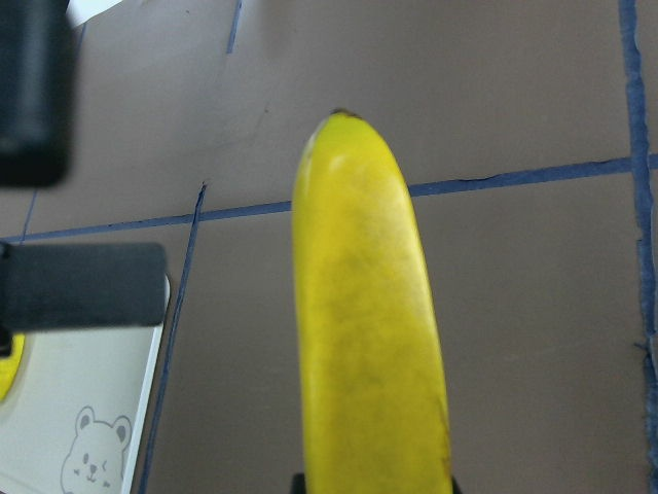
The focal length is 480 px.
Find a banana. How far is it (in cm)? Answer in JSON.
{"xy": [373, 381], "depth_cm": 10.5}
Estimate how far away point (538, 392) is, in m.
0.284
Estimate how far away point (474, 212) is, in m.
0.338
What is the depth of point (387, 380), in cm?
10.5
